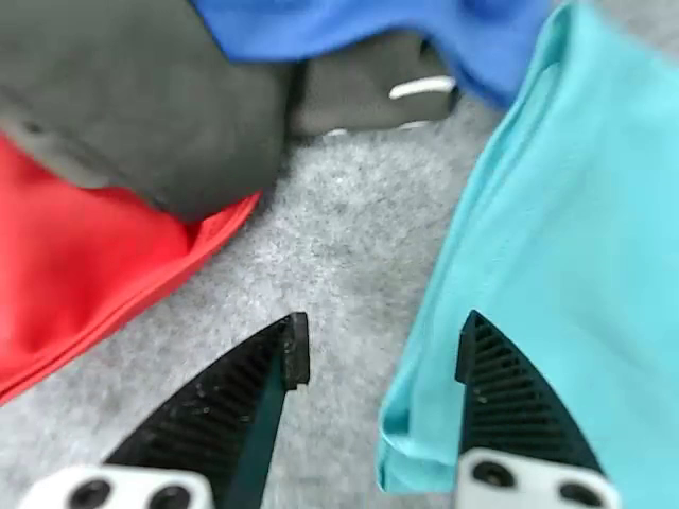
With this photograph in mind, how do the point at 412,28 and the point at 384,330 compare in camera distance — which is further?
the point at 384,330

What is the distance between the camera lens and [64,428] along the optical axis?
0.551ft

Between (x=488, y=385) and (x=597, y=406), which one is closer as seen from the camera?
(x=488, y=385)

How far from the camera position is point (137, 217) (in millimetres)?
123

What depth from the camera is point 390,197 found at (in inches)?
5.95

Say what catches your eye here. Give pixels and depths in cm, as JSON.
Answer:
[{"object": "blue shirt", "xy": [350, 21], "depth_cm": 11.3}, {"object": "red shirt", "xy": [86, 266], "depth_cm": 12.0}, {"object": "dark garment", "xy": [139, 95], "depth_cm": 10.0}]

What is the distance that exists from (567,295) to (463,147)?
0.192 ft

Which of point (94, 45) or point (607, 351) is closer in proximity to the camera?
point (94, 45)

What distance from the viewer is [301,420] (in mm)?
172

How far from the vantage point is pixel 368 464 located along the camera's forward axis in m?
0.177

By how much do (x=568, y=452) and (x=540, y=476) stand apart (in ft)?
0.037

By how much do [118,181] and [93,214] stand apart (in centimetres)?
1.3

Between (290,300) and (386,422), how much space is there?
0.166 feet

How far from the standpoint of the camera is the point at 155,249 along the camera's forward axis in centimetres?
13.0

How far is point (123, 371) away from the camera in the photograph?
0.163 metres

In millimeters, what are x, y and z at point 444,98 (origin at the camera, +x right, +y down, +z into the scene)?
(32, -40, 130)

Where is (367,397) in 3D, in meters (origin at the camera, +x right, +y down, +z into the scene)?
(0.015, 0.052, 0.170)

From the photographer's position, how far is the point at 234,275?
0.512 ft
